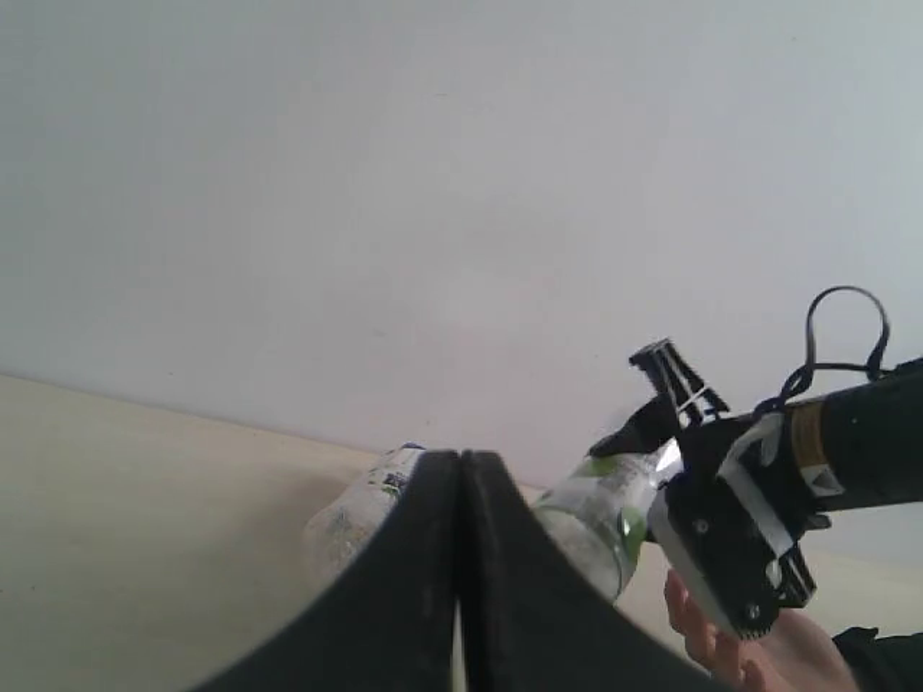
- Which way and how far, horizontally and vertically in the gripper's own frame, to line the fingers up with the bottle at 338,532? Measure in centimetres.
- Left by 8.5 cm; down by 24.0 cm.
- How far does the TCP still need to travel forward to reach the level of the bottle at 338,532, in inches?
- 12.0 in.
